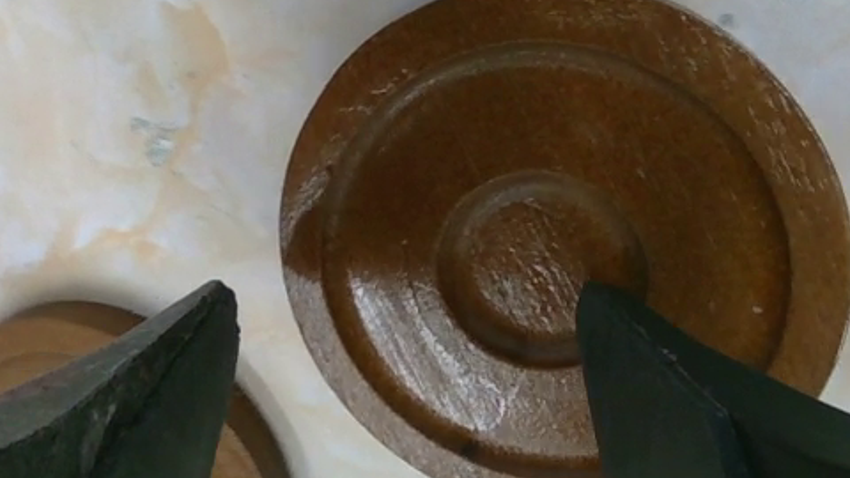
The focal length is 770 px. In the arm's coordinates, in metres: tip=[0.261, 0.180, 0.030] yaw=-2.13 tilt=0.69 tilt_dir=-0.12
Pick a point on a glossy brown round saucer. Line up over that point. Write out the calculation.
Glossy brown round saucer: pixel (567, 239)
Where the gripper would land: (422, 285)
Offset right in the image ≈ 0.029 m
Offset up in the image ≈ 0.012 m
Image right, in the arm's axes = (cos(yaw), sin(yaw)) = (cos(-2.13), sin(-2.13)) = (-0.531, -0.848)
Image up, in the arm's axes = (-sin(yaw), cos(yaw)) = (0.848, -0.531)
Move = offset right · image right + offset up · image up = 0.029 · (-0.531, -0.848) + 0.012 · (0.848, -0.531) = (-0.005, -0.031) m
Target = tip + move = (0.261, 0.180) + (-0.005, -0.031) = (0.256, 0.149) m
Distance to move = √((-0.005)² + (-0.031)²) = 0.031 m
Lined up to begin with (within 0.02 m)? 0.031 ≥ 0.02, so no
